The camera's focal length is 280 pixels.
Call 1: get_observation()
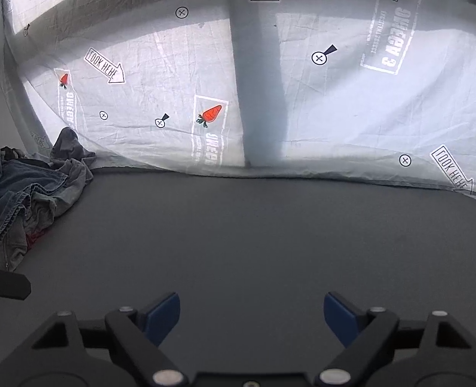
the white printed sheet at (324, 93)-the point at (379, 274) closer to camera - the point at (379, 274)
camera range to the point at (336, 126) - 56.6 cm
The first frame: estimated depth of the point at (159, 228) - 54.2 cm
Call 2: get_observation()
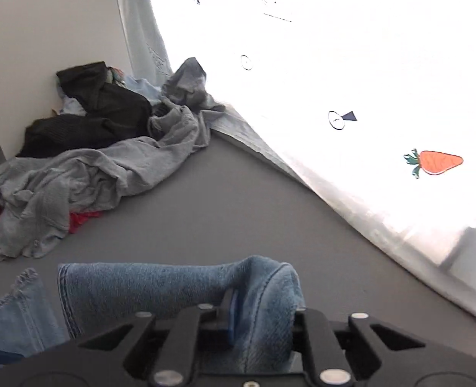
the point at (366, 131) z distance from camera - 32.8 cm
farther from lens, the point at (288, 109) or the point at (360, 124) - the point at (288, 109)
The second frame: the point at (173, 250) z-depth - 38.4 cm
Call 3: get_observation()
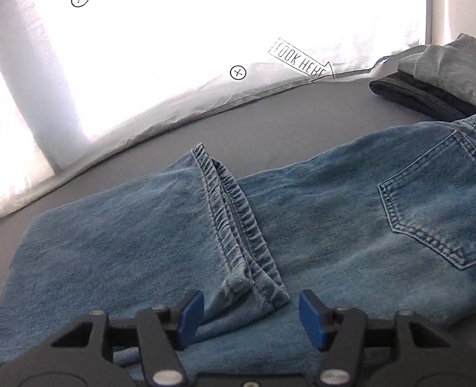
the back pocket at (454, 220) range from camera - 17.5 cm
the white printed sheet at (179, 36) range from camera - 40.2 cm
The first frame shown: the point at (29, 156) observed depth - 75.2 cm
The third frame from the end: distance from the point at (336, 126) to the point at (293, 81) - 13.0 cm
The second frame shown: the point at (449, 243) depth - 28.2 cm
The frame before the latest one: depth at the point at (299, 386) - 4.9 cm
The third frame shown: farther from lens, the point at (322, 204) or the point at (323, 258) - the point at (322, 204)
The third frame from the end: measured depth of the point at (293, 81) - 53.0 cm
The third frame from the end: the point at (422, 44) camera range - 39.9 cm
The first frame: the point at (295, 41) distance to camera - 48.1 cm
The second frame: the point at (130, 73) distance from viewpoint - 65.4 cm
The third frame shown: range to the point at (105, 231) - 27.6 cm
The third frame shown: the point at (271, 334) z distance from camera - 16.8 cm
